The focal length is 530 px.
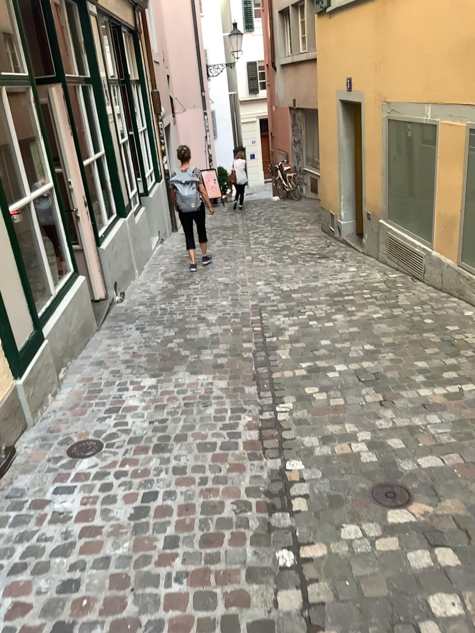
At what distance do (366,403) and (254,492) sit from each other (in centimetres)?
104

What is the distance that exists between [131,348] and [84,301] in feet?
2.18

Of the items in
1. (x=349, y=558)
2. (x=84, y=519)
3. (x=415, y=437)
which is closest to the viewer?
(x=349, y=558)

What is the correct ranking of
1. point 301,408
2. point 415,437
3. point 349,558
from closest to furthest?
point 349,558
point 415,437
point 301,408

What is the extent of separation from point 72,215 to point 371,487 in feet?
11.1

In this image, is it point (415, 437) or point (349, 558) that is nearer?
point (349, 558)

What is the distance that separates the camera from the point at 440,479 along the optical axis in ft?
7.71

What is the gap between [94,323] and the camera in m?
4.86

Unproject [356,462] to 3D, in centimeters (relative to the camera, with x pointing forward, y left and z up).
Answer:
(256, -58, -74)

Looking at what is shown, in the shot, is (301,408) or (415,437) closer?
(415,437)

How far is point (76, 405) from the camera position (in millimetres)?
3320

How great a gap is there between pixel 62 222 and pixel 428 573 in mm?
3664

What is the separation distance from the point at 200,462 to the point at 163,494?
297mm

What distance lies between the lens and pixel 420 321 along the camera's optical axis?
4379 mm

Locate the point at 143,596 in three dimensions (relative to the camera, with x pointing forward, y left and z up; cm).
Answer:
(185, 33, -100)

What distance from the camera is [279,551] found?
2.03 metres

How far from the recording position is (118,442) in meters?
2.86

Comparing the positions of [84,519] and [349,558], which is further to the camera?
[84,519]

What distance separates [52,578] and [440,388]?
2348mm

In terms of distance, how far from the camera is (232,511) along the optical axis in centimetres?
227

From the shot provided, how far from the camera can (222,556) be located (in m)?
2.02

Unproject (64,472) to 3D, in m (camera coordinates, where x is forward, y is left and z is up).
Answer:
(2.60, 0.85, -0.80)

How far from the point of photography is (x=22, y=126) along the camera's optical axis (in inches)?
145
